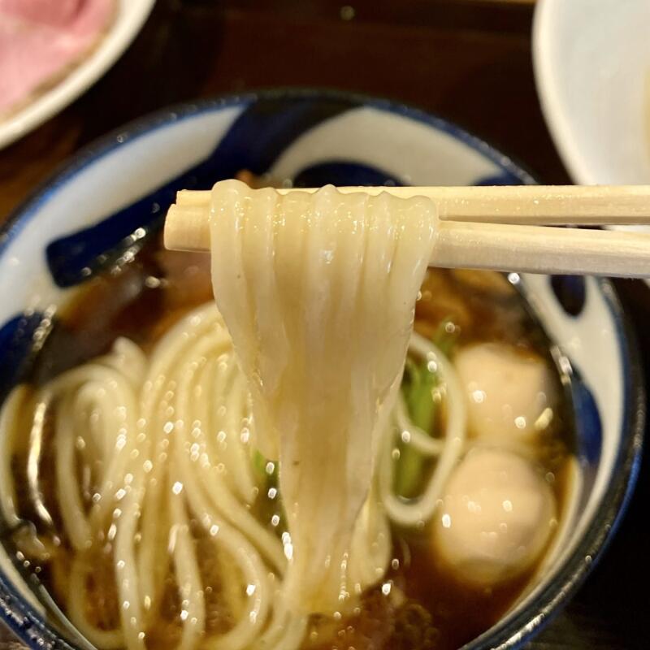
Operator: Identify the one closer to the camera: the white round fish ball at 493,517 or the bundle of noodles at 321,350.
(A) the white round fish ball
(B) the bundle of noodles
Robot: (B) the bundle of noodles
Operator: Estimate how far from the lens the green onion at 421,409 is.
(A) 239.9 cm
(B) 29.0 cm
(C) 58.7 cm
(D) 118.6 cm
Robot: (B) 29.0 cm
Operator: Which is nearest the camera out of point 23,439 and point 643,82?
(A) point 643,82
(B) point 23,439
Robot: (B) point 23,439
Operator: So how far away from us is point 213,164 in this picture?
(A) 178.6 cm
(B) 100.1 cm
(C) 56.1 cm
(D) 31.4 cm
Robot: (D) 31.4 cm
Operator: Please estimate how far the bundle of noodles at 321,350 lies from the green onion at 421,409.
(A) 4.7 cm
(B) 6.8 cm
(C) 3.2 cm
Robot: (B) 6.8 cm
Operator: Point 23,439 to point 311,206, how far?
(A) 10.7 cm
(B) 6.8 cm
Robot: (A) 10.7 cm
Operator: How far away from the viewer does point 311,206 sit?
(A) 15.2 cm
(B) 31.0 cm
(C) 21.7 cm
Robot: (C) 21.7 cm
